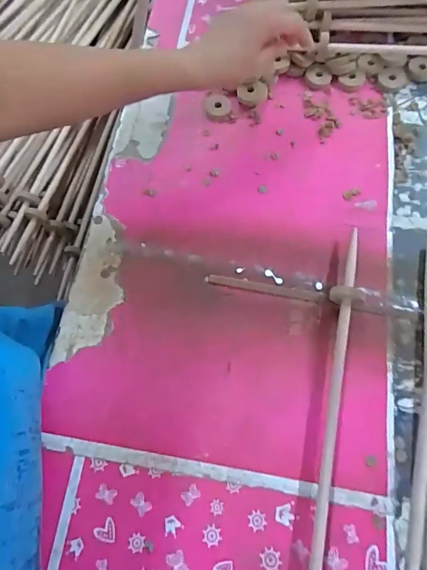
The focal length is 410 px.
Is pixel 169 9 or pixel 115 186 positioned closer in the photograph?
pixel 115 186

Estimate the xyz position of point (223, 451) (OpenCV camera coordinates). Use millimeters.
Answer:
(9, 157, 419)

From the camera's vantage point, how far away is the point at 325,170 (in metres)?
0.507

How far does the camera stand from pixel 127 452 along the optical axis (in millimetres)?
420

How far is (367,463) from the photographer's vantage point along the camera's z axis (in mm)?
420

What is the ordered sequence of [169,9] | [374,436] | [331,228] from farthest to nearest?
[169,9]
[331,228]
[374,436]

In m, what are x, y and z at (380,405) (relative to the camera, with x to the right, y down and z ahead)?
(0.166, 0.116, 0.432)

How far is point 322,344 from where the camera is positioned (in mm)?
449

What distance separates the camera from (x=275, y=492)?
0.410m

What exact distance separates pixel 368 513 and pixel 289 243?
27.4 centimetres

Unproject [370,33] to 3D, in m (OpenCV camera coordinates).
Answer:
(0.207, -0.337, 0.526)

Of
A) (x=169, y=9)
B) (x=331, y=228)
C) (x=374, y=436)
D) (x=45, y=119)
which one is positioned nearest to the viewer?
(x=45, y=119)

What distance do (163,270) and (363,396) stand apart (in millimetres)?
248

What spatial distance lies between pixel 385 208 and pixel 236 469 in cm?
33.3

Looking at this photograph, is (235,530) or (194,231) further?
(194,231)

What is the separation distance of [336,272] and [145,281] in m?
0.215

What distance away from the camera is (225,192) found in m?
0.502

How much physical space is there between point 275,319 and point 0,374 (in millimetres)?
276

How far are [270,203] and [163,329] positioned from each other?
19.8 centimetres

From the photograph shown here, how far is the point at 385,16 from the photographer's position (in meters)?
0.517

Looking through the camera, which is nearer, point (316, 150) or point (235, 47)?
point (235, 47)

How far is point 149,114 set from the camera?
0.535 m

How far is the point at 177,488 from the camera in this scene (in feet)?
1.350
